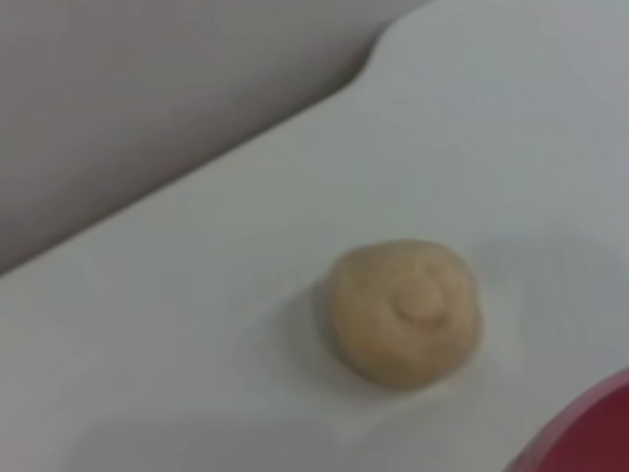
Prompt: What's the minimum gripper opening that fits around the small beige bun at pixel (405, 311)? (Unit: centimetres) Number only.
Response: 5.6

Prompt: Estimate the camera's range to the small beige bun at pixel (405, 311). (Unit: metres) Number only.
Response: 0.326

